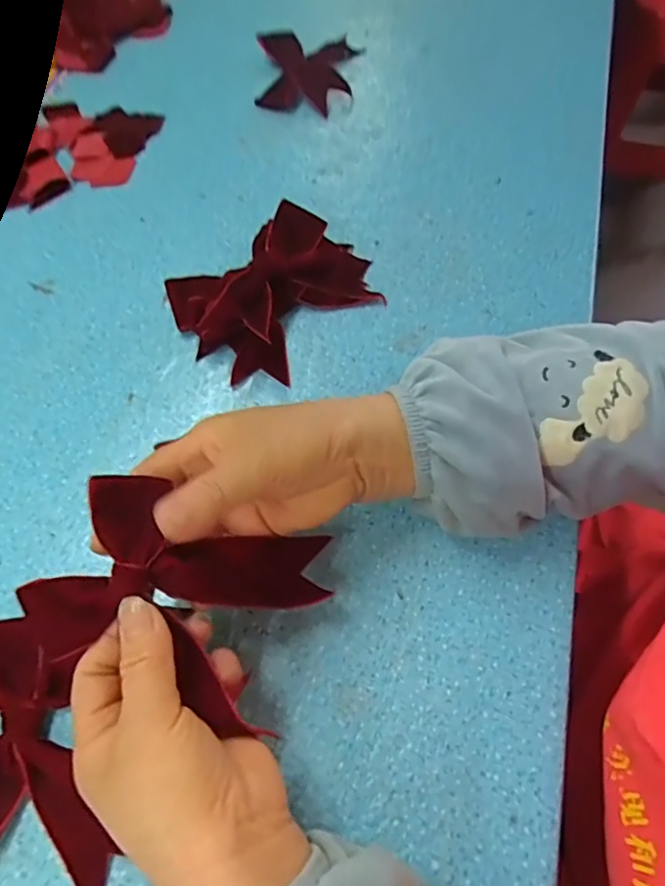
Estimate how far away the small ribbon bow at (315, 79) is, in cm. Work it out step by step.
Opposite edges: (263, 50), (363, 50)
Real span ≈ 10.0 cm
Span in the image = 363 − 263 = 100 px
Focal length ≈ 570 px
Depth = focal length × real span / span in the image = 570 × 10.0 / 100 = 57.0 cm
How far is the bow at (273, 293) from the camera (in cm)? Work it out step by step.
Opposite edges: (197, 355), (351, 248)
Real span ≈ 13.6 cm
Span in the image = √((351 − 197)² + (355 − 248)²) = 188 px
Depth = focal length × real span / span in the image = 570 × 13.6 / 188 = 41.2 cm
